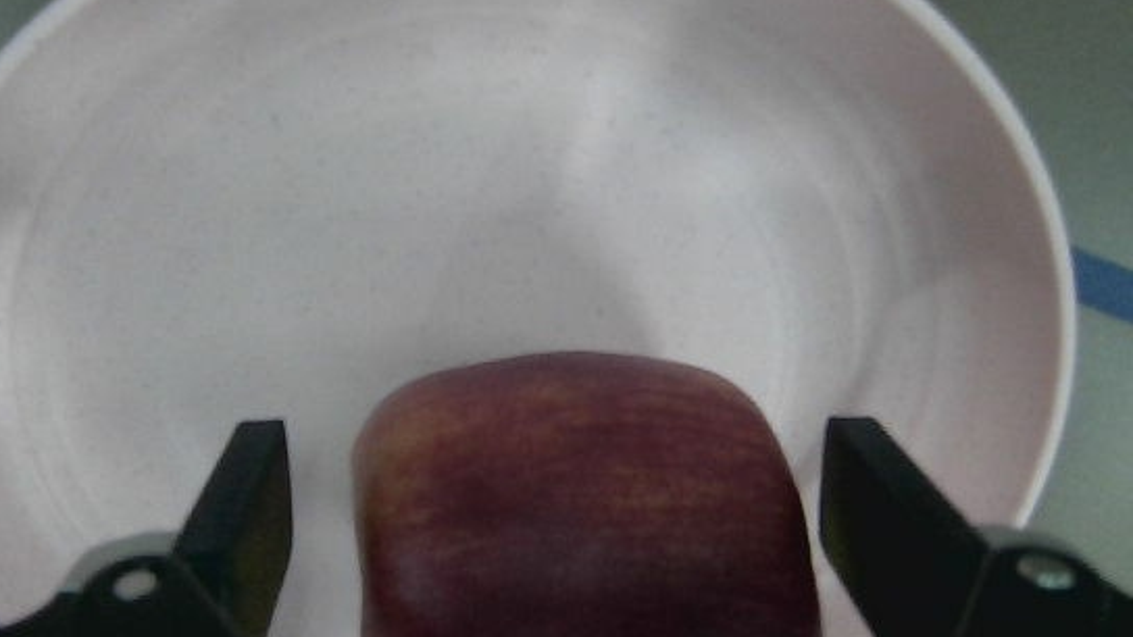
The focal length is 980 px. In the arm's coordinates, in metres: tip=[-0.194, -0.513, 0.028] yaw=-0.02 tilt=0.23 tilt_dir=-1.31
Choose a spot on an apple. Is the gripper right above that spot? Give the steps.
Apple: at (584, 538)
Where the gripper would land: (553, 453)
Offset right in the picture ~ 0.001 m
Offset up in the picture ~ 0.013 m, after correcting for the viewing angle (in raw pixels, the point is below the landing spot)
Picture right, in the arm's axes = (cos(yaw), sin(yaw)) = (cos(-0.02), sin(-0.02)) = (1.000, -0.020)
Picture up, in the arm's axes = (-sin(yaw), cos(yaw)) = (0.020, 1.000)
Move = offset right * picture right + offset up * picture up = 0.001 * (1.000, -0.020) + 0.013 * (0.020, 1.000) = (0.001, 0.013) m
Goal = tip + move = (-0.194, -0.513) + (0.001, 0.013) = (-0.193, -0.500) m
Length of the move = sqrt(0.001**2 + 0.013**2) = 0.013 m
Lined up (within 0.02 m)? 0.013 < 0.02, so yes
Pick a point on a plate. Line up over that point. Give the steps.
Plate: at (398, 117)
Where the gripper would land: (553, 453)
Offset right in the picture ~ -0.023 m
Offset up in the picture ~ 0.050 m
Picture right, in the arm's axes = (cos(yaw), sin(yaw)) = (cos(-0.02), sin(-0.02)) = (1.000, -0.020)
Picture up, in the arm's axes = (-sin(yaw), cos(yaw)) = (0.020, 1.000)
Move = offset right * picture right + offset up * picture up = -0.023 * (1.000, -0.020) + 0.050 * (0.020, 1.000) = (-0.022, 0.050) m
Goal = tip + move = (-0.194, -0.513) + (-0.022, 0.050) = (-0.216, -0.463) m
Length of the move = sqrt((-0.022)**2 + 0.050**2) = 0.055 m
Already lined up (within 0.02 m)? 0.055 >= 0.02, so no
